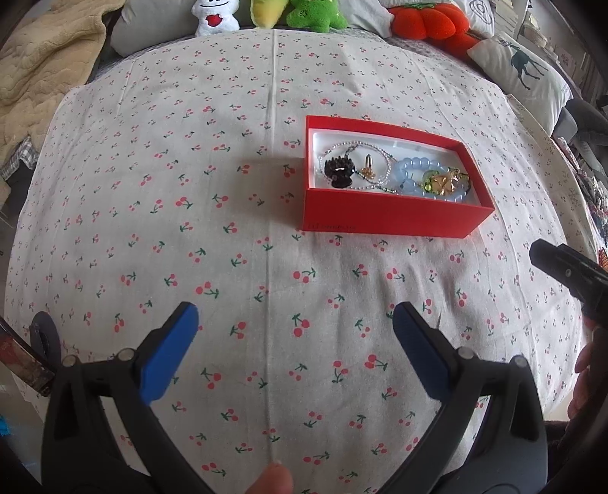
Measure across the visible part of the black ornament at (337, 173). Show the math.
Actual size: about 2.2 cm
Opposite edges: (328, 178), (354, 165)
Size in the image = sqrt((354 - 328)^2 + (178 - 165)^2) = 29 px
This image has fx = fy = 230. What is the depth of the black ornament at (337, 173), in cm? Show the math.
Distance = focal length * actual size / size in the image = 230 * 2.2 / 29 = 17.4 cm
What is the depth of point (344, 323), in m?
0.168
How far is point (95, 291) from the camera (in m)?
0.161
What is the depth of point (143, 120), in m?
0.261
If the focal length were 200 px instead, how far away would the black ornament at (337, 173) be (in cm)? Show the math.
Distance = focal length * actual size / size in the image = 200 * 2.2 / 29 = 15.2 cm
